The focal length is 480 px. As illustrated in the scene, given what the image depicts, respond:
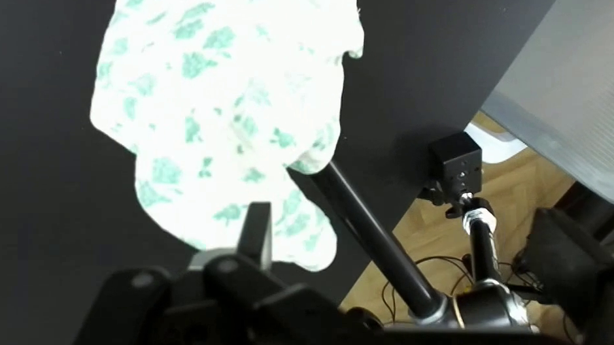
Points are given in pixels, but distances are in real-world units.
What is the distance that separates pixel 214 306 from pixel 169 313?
0.033ft

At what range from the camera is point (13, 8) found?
33.6 cm

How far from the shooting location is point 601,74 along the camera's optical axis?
58.4 cm

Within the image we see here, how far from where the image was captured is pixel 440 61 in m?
0.456

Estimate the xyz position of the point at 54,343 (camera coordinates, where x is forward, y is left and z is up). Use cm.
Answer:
(55.6, 28.9, -19.6)

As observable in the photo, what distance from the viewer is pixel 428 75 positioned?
0.462 metres

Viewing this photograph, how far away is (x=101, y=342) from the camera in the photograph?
0.292ft

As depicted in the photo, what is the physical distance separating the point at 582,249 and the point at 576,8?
56.3 cm

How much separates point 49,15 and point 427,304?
329 millimetres

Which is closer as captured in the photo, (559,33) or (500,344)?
(500,344)

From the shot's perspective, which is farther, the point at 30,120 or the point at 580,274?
the point at 30,120

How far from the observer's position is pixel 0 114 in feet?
1.246

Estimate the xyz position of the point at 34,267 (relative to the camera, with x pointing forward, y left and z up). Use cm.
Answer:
(48.2, 27.1, -9.5)

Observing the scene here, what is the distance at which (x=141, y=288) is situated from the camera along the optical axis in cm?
10.4

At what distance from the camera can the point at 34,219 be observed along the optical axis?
448 millimetres

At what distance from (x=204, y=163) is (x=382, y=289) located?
6.205 ft

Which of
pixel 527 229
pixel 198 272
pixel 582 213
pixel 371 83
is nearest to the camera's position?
pixel 198 272

